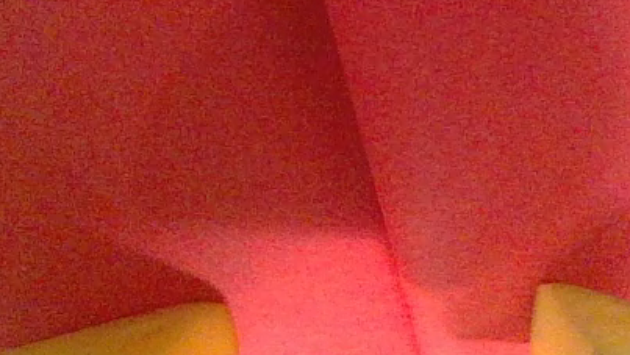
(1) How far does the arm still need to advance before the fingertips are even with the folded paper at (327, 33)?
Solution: 5 mm.
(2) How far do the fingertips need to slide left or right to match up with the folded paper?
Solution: Left by 6 mm.
